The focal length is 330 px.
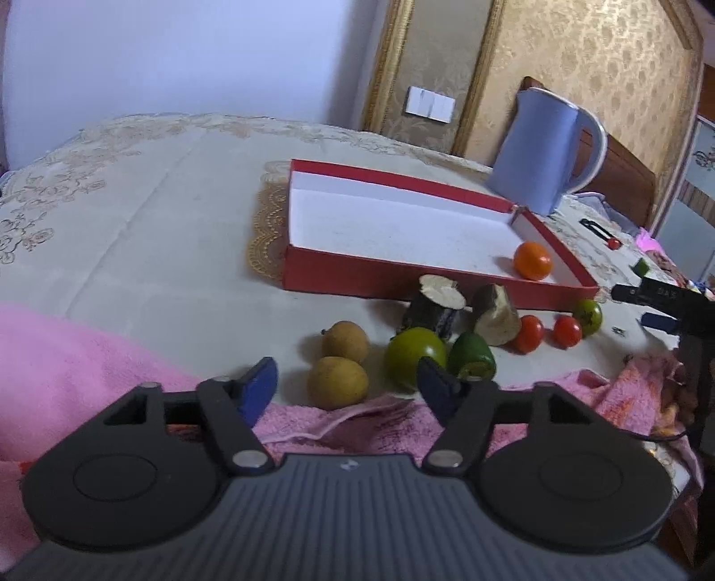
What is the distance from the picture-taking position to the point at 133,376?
13.7 cm

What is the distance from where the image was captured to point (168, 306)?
18.6 cm

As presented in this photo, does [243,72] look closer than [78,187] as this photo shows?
No

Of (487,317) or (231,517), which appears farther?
(487,317)

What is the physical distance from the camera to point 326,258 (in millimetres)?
210

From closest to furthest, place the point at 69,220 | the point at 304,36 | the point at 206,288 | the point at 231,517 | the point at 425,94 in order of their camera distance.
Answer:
the point at 231,517 < the point at 206,288 < the point at 69,220 < the point at 304,36 < the point at 425,94

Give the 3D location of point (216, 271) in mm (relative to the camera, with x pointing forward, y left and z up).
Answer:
(223, 93, 8)

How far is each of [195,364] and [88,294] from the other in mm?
99

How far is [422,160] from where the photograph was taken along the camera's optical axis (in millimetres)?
614

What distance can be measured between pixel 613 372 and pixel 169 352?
1.132ft

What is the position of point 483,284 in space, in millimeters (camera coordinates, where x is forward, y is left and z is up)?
(236, -102, -1)

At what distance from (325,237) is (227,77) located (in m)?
0.816

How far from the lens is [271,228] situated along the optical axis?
0.287 meters

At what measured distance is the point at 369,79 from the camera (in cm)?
84.7

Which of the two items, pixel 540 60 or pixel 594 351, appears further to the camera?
pixel 540 60

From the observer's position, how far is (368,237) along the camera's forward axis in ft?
0.994

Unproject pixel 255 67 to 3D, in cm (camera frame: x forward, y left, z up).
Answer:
(79.7, 26.8, 62.6)

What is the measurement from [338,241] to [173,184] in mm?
203

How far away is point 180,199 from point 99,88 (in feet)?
2.687

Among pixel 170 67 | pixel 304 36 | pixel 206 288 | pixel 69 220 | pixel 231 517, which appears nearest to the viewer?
pixel 231 517

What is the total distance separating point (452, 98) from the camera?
0.941 metres

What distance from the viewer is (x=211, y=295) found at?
20.3 centimetres

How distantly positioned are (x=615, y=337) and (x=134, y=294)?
1.437 ft
